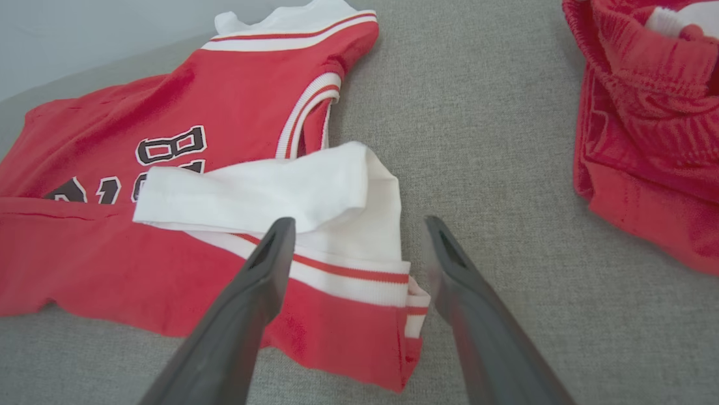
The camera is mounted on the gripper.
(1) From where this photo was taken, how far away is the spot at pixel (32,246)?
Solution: 0.226 m.
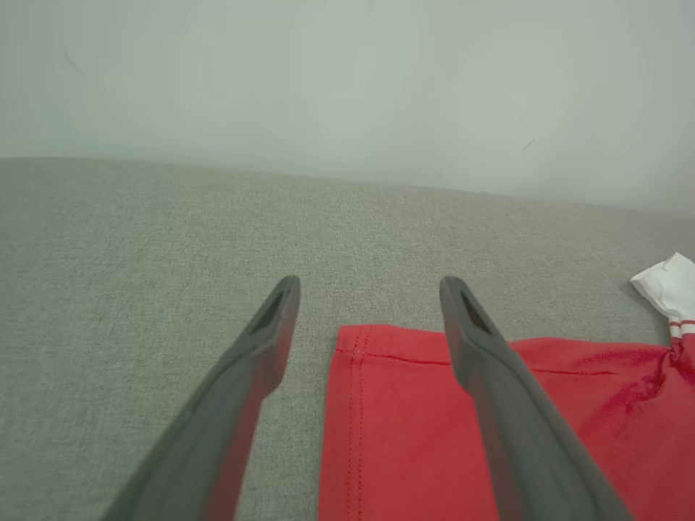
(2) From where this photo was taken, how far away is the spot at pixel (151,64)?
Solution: 0.368 m.
